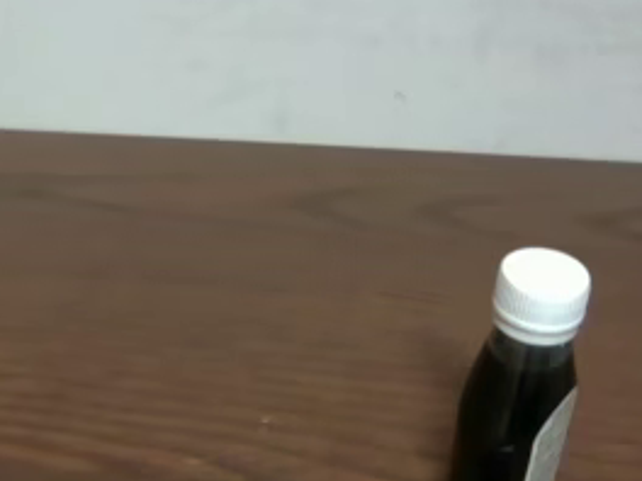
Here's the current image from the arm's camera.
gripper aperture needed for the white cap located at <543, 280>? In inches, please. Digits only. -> 1.1
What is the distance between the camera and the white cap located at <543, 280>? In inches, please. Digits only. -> 10.1
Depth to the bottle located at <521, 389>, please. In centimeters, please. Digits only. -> 26.8
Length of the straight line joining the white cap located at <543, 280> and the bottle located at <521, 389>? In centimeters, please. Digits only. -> 3.9
